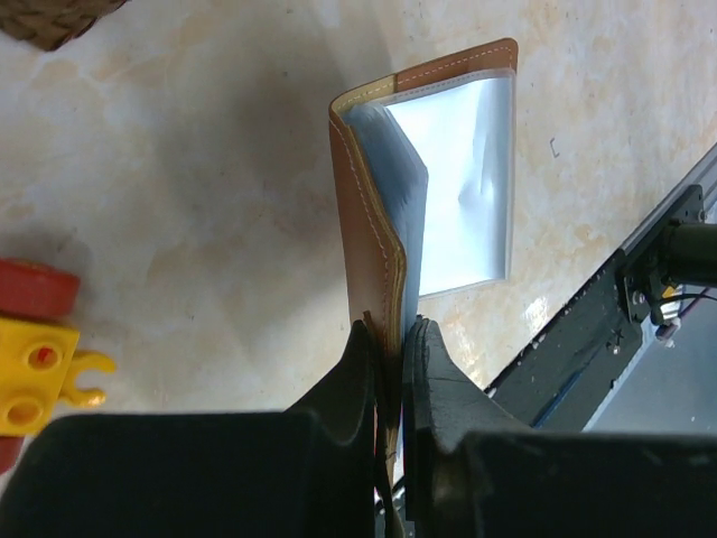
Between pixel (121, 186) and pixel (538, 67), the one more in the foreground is pixel (121, 186).
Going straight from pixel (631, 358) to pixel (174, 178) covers 45 cm.
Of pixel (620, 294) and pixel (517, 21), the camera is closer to pixel (517, 21).
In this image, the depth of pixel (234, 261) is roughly 21 cm.
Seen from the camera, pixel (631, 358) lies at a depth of 45 cm.
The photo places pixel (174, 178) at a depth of 19 cm.
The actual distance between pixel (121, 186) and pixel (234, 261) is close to 5 cm.
